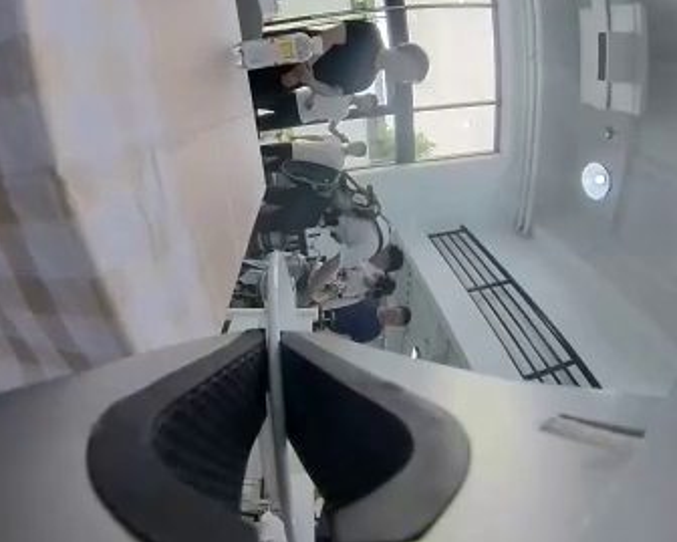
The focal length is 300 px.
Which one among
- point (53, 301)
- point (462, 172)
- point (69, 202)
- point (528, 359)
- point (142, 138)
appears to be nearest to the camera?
point (69, 202)

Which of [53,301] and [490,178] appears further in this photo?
[490,178]

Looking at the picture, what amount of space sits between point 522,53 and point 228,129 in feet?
18.743

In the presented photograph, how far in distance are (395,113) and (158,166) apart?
500.1 cm

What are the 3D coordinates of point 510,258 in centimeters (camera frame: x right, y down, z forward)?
(284.6, -9.2, 496.5)

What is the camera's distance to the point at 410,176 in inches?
194.18

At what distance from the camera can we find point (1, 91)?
79 mm

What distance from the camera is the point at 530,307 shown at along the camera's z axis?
4214 mm

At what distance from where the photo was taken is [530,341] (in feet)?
12.597

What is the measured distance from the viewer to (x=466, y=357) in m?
3.772

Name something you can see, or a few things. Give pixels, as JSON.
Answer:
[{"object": "plate", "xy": [271, 301]}]

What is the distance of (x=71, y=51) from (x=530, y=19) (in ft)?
18.996

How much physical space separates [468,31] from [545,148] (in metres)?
2.337

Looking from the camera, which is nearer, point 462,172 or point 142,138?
point 142,138

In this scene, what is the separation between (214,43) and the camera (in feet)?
1.234

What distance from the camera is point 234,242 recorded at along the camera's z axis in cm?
47.0

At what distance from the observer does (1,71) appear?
2.89 inches

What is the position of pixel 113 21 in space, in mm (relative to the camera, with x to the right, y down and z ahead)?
(-159, -174, 131)
